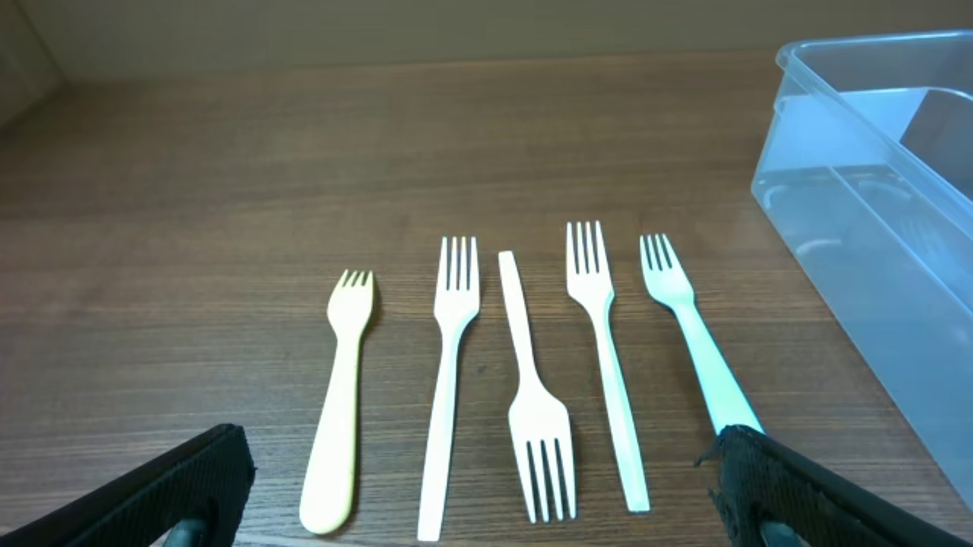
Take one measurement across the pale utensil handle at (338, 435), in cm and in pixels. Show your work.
True size ≈ 2.0 cm
Endpoints: (316, 431), (355, 438)
Apparent size = √((355 − 316)² + (438 − 431)²) = 40 px
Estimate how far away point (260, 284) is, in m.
0.32
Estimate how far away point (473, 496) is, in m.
0.22
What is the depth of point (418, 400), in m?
0.25
